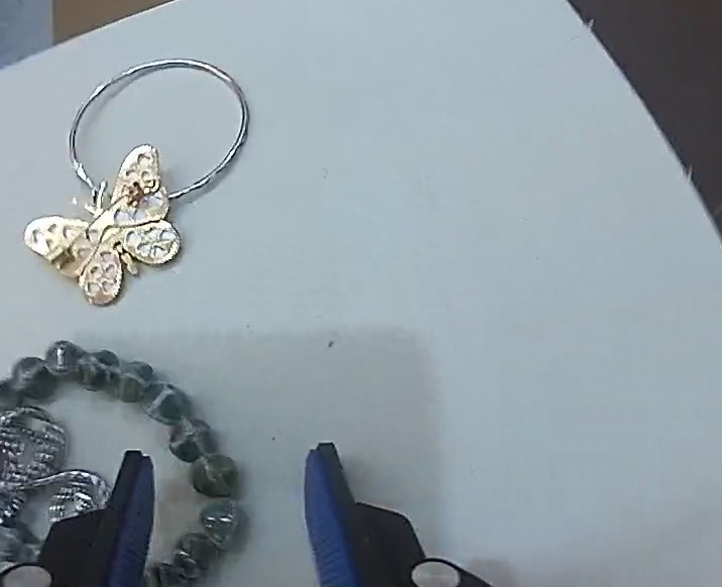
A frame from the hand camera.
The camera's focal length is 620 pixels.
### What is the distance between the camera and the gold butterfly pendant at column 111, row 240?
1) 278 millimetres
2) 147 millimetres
2

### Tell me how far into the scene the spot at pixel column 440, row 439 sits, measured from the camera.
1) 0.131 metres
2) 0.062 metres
1

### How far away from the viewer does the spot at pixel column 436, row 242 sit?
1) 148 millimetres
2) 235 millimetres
1

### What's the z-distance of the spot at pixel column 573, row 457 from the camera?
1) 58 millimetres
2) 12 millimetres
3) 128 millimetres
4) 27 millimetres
3

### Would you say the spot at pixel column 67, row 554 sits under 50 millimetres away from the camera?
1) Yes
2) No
2

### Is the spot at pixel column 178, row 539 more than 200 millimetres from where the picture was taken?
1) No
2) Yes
1

